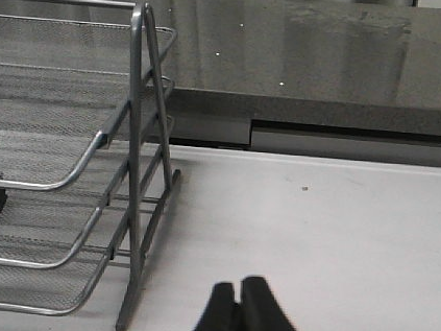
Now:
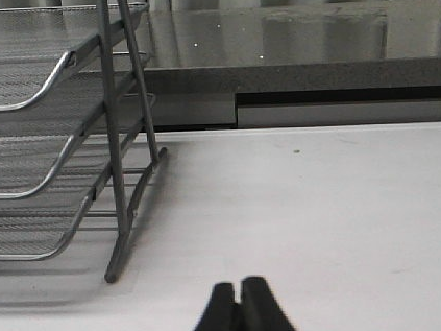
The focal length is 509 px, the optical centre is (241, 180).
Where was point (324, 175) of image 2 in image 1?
[328, 222]
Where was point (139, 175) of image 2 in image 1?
[153, 206]
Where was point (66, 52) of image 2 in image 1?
[98, 130]
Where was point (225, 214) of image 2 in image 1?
[231, 260]
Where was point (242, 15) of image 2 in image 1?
[266, 10]
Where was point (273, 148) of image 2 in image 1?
[282, 180]
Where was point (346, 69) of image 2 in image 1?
[363, 110]
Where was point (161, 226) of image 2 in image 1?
[169, 267]
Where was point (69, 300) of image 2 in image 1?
out of view
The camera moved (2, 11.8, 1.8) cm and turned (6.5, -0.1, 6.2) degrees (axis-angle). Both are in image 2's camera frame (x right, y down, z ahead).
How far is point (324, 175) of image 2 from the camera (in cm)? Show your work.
Same point in image 1: (328, 222)
Lens distortion: small
Without the rotation = (328, 222) rotated by (-6.5, 0.1, -6.2) degrees = (337, 271)
Parallax in y = 271 - 175 = 96 px
Pixels from centre = 271 - 180 = 91 px
Depth = (focal length · move down - pixels from centre · move ahead) / parallax = (509 · 11.8 - 91 · 1.8) / 96 = (6006.2 - 163.8) / 96 = 5842.4 / 96 = 60.9 cm
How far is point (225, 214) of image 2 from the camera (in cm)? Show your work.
Same point in image 1: (231, 260)
Lens distortion: small
Without the rotation = (231, 260) rotated by (-6.5, 0.1, -6.2) degrees = (244, 321)
Parallax in y = 321 - 214 = 107 px
Pixels from centre = 321 - 180 = 141 px
Depth = (focal length · move down - pixels from centre · move ahead) / parallax = (509 · 11.8 - 141 · 1.8) / 107 = (6006.2 - 253.8) / 107 = 5752.4 / 107 = 53.8 cm
